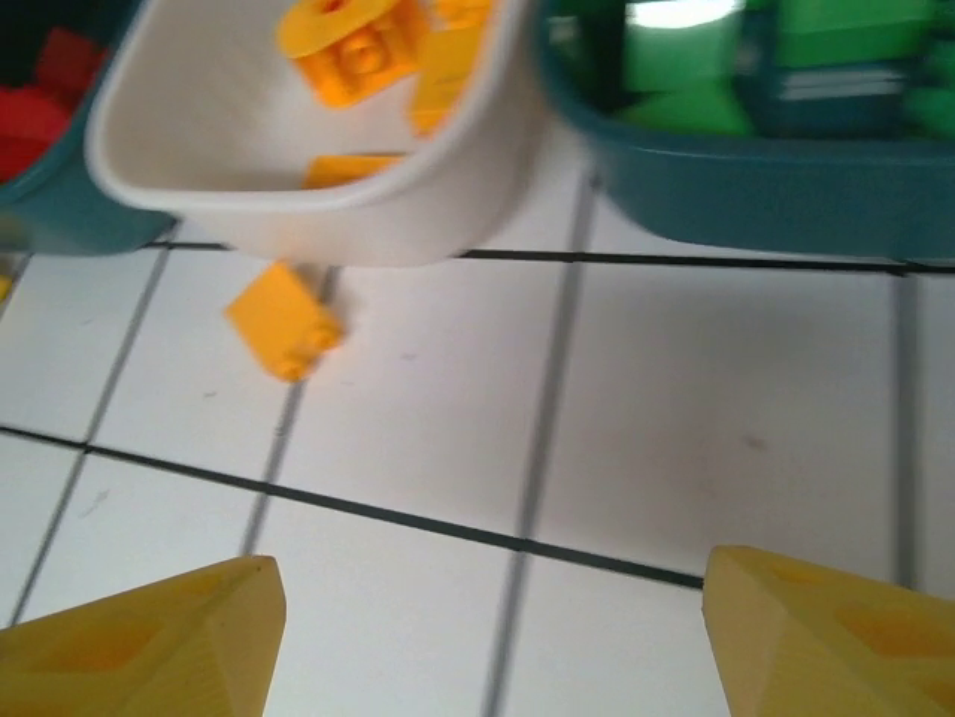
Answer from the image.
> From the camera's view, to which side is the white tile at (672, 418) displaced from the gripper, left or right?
right
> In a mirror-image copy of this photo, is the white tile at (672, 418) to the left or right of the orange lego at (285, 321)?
left
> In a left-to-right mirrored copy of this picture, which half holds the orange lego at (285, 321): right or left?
right
